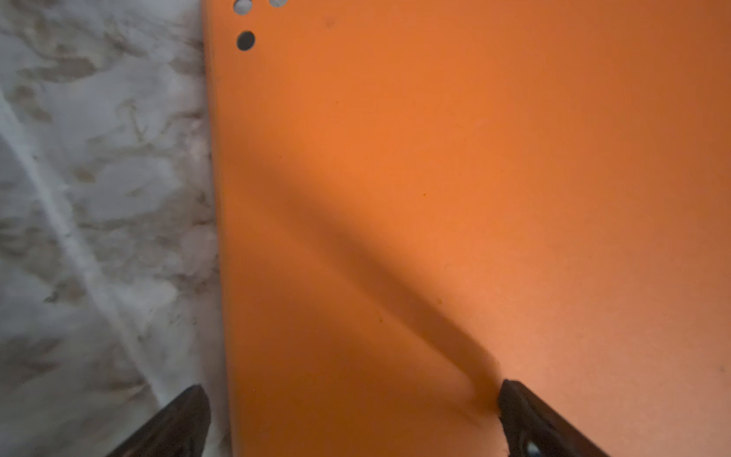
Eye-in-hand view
Input: Depth reading at the point at (667, 9)?
Output: 10.9 centimeters
Input: distance camera the point at (669, 119)
Output: 10.4 centimeters
Input: Give me the direct distance from the point at (667, 9) to the point at (669, 119).
Output: 3.8 centimeters
Input: Depth to the point at (270, 44), please.
Output: 11.7 centimeters
